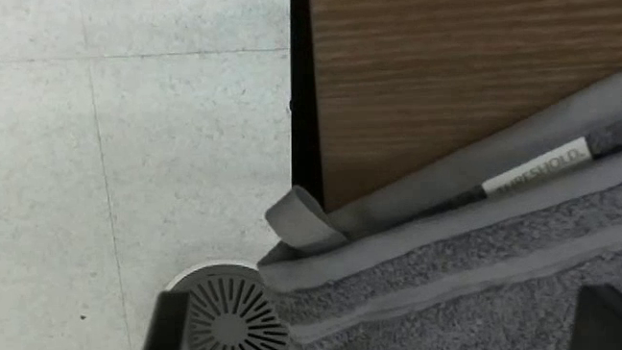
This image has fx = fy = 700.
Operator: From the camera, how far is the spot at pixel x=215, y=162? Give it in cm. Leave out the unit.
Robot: 107
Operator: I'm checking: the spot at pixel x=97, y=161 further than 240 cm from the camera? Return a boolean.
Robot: false
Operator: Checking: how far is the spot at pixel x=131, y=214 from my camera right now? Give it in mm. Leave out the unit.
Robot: 1105
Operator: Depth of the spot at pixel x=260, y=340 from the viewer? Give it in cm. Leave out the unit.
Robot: 118
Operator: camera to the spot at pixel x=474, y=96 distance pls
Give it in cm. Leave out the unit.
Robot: 28
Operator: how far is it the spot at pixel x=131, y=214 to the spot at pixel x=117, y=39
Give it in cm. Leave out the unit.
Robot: 27
